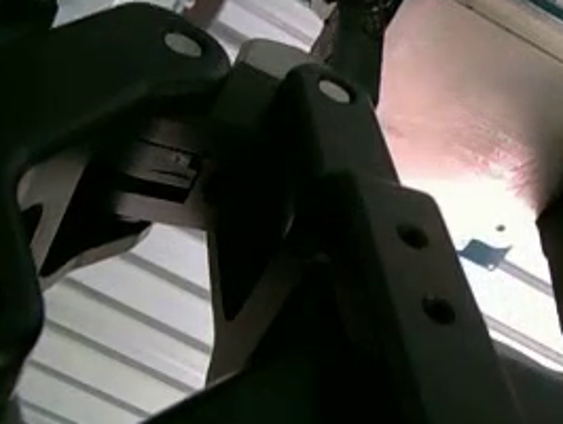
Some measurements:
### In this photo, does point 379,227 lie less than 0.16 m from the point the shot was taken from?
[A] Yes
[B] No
A

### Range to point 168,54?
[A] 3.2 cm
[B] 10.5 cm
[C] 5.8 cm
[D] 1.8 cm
B

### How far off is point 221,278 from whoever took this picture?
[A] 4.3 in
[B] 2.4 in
A

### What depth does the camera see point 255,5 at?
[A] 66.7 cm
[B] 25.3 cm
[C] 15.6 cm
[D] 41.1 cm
D

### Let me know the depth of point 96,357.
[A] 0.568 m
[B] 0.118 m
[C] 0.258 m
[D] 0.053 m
A

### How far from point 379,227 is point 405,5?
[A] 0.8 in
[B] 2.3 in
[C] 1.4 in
B

